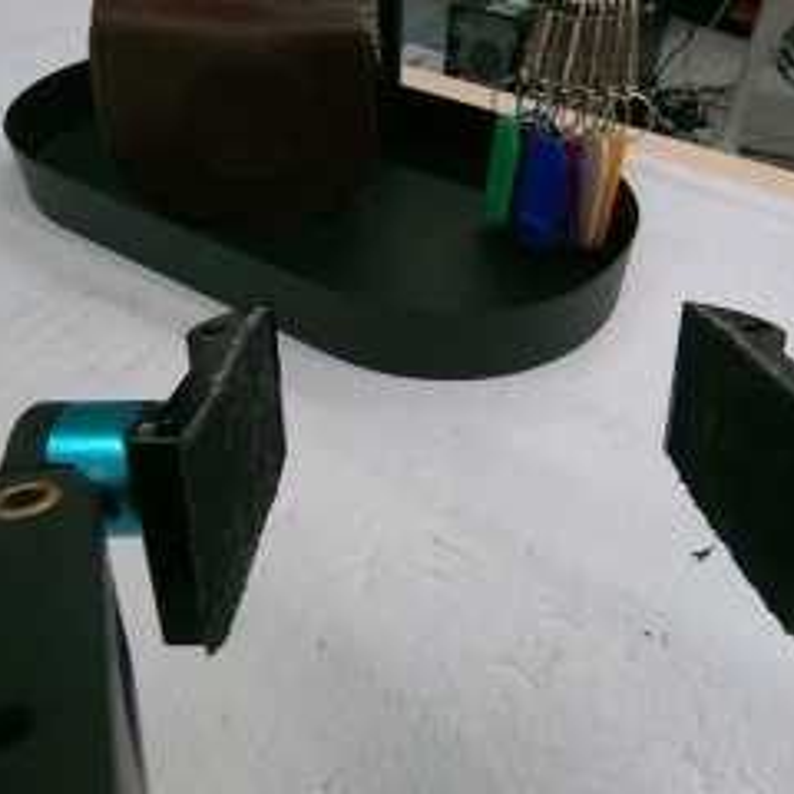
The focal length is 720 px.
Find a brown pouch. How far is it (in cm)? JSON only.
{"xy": [233, 81], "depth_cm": 26.8}
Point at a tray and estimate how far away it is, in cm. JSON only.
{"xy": [428, 272], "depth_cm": 28.9}
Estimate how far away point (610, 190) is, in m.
0.27
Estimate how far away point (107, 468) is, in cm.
8.6
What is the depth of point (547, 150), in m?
0.27
